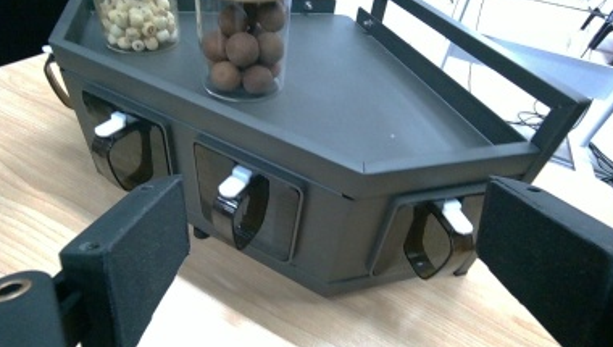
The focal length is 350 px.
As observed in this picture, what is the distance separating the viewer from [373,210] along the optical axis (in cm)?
19.9

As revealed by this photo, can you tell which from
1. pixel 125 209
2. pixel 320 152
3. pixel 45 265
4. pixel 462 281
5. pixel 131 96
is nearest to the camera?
pixel 125 209

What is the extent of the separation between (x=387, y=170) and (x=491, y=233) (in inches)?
3.40

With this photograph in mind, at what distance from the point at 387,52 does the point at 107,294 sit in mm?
337

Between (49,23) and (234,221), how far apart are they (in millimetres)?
1362

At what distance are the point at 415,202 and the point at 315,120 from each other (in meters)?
0.09

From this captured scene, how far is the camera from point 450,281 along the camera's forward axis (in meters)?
0.29

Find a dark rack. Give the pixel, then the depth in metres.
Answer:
[410, 131], 0.242 metres

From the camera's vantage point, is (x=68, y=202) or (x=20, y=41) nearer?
(x=68, y=202)

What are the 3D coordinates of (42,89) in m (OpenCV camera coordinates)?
(-0.332, -0.106, 0.435)

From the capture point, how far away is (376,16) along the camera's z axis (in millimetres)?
369

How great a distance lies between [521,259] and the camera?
83 millimetres

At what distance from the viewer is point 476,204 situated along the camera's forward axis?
222mm

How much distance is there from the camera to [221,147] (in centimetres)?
21.2

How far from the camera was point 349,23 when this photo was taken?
397mm

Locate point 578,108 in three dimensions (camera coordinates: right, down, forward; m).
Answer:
(0.147, -0.035, 0.191)

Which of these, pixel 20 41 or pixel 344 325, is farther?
pixel 20 41

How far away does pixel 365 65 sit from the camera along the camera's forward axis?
1.039 feet
